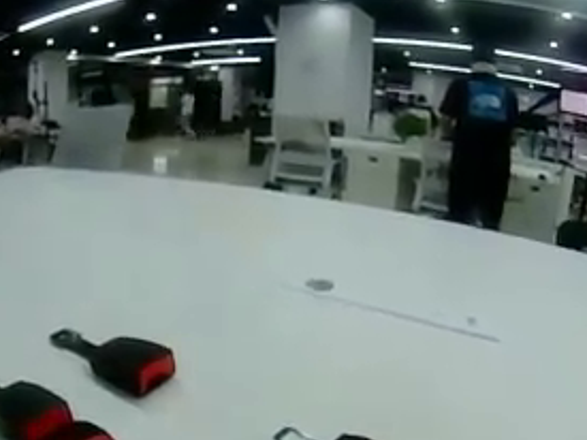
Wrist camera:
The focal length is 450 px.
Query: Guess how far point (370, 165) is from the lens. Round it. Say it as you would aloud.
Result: three hundred nineteen centimetres
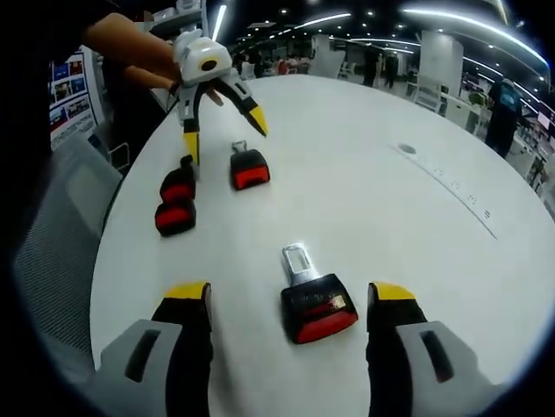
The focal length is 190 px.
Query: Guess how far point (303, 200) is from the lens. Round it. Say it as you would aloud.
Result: twenty-three centimetres
